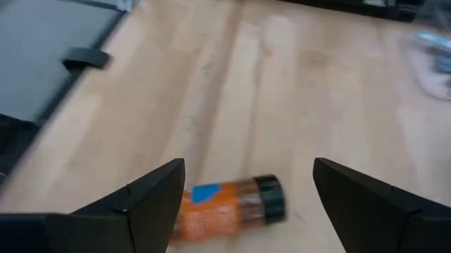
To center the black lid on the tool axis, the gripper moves 26mm right and 58mm down.
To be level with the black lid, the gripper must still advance 65mm.
